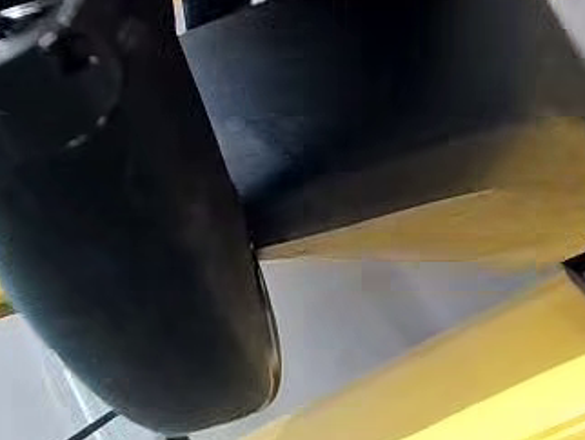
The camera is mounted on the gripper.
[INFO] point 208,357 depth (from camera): 8.4 cm
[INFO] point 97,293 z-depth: 6.9 cm
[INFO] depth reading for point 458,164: 8.8 cm
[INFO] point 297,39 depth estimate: 9.5 cm
